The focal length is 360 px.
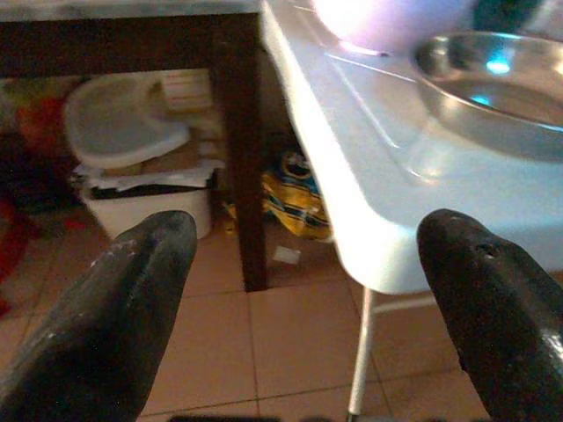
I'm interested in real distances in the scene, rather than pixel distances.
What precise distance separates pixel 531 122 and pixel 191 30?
429 millimetres

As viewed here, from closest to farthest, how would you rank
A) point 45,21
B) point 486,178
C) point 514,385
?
point 514,385, point 486,178, point 45,21

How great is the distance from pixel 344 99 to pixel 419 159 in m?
0.078

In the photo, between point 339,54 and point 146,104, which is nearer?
point 339,54

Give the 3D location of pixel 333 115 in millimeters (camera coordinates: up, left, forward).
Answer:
(60, -31, 225)

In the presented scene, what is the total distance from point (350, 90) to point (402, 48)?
0.072 m

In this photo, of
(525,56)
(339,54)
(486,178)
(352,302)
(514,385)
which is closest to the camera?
(514,385)

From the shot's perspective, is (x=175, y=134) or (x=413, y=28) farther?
(x=175, y=134)

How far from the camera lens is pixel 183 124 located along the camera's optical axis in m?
0.958

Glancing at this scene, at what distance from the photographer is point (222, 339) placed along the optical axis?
83.6cm

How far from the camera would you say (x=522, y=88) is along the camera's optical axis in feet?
0.802

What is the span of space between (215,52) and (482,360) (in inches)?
20.00

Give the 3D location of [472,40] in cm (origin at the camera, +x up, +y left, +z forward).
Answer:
(11.9, -13.2, 25.0)

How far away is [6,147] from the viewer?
0.981 m

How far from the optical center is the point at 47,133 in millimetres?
979

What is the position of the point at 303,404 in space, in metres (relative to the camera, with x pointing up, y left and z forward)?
(-0.410, -0.038, 0.751)

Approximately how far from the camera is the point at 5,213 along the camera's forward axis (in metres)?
0.910

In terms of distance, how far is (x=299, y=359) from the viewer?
811 mm

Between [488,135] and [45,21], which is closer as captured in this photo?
[488,135]

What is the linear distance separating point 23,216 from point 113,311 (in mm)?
1143

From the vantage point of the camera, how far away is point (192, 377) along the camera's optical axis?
2.560ft

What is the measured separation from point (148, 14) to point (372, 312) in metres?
0.637

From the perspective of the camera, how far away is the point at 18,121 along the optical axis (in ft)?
3.186
